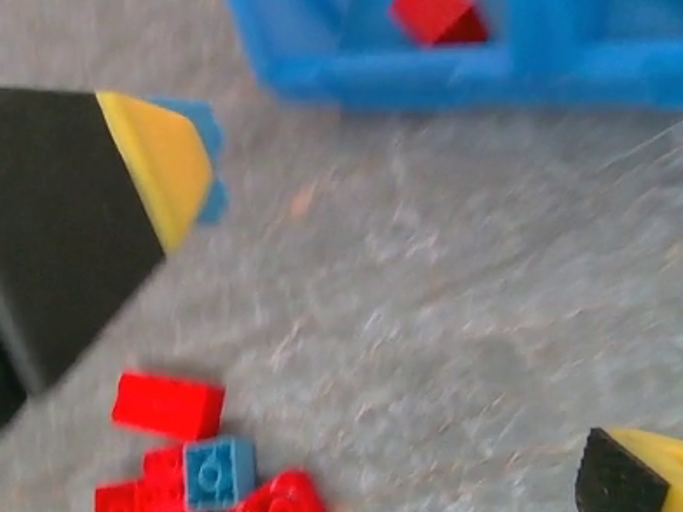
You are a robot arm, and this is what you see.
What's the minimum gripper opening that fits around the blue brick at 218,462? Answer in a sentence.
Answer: To grasp the blue brick at 218,462, the gripper must open about 38 millimeters.
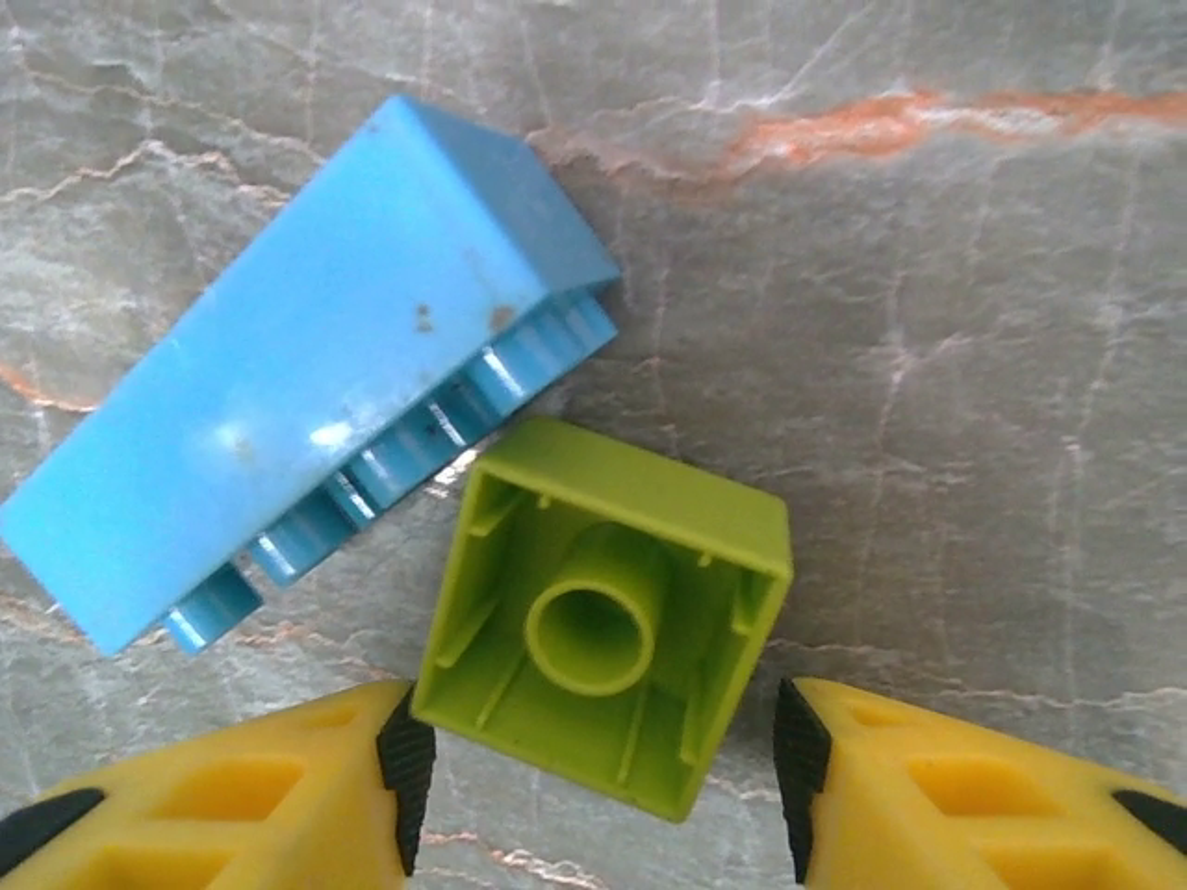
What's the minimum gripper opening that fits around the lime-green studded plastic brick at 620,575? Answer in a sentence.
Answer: To grasp the lime-green studded plastic brick at 620,575, the gripper must open about 31 millimeters.
